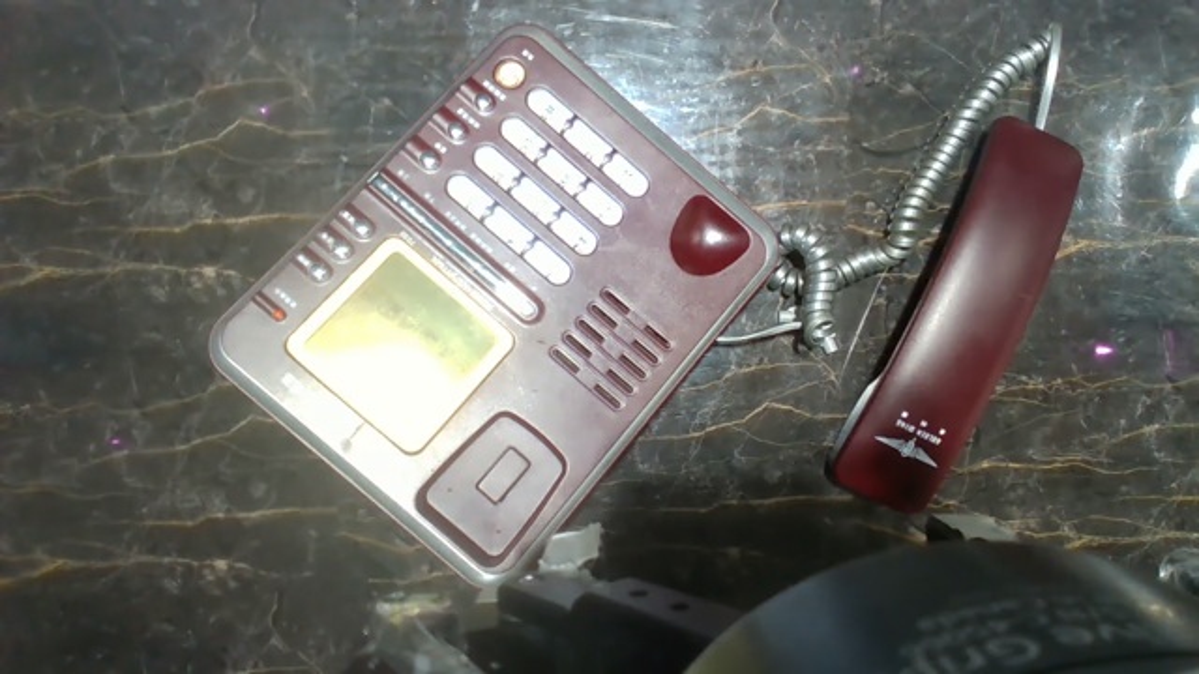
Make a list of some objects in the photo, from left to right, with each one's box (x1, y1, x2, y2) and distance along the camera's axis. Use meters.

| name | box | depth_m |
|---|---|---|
| maroon desk telephone | [212, 26, 1081, 584] | 0.373 |
| gray coiled cord | [768, 28, 1053, 354] | 0.394 |
| maroon telephone handset | [826, 118, 1083, 513] | 0.389 |

